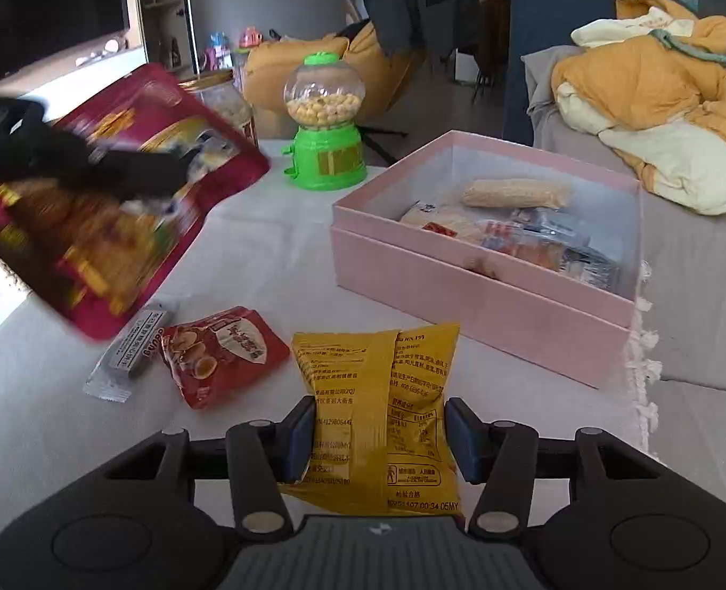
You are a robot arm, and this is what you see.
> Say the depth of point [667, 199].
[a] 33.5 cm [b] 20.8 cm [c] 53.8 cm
c
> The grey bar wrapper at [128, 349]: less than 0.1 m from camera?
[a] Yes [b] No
b
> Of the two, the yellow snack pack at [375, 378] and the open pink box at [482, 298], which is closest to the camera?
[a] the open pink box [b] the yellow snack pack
b
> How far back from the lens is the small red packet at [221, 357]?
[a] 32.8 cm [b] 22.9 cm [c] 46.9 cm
b
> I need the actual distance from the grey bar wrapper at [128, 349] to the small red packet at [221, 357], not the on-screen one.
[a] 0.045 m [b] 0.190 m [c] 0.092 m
c
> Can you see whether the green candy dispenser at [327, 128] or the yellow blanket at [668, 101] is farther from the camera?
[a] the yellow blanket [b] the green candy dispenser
a
